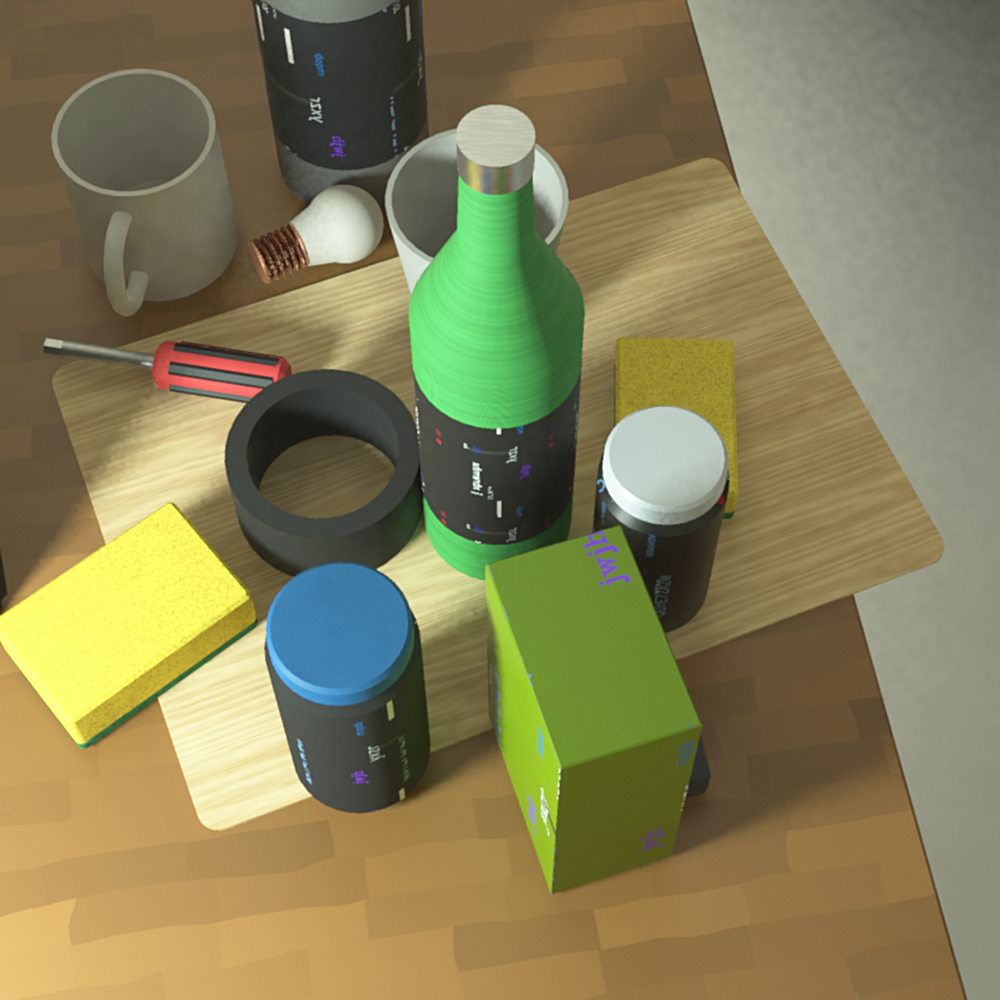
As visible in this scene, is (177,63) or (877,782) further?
(177,63)

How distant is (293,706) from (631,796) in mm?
147

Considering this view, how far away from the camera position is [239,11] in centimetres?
114.7

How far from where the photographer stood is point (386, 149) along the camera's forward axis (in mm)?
1031

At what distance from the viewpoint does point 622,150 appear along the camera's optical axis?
3.590ft

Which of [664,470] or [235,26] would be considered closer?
[664,470]

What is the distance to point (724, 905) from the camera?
87.7 cm

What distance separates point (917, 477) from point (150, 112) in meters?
0.93

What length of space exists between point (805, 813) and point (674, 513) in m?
0.17

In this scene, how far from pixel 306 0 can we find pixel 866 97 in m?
1.15

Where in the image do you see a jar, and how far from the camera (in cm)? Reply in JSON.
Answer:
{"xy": [349, 685], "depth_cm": 77.3}

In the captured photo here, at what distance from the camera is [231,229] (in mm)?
1045

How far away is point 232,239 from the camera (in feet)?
3.45

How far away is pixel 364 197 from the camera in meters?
1.03

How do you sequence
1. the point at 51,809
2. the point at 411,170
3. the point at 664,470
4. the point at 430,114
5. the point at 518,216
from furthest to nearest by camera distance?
the point at 430,114
the point at 411,170
the point at 51,809
the point at 664,470
the point at 518,216

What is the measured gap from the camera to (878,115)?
6.387 feet

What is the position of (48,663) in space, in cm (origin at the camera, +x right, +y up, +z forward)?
(-21.5, -7.8, 89.6)

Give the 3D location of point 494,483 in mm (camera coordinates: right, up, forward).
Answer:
(-3, 8, 867)
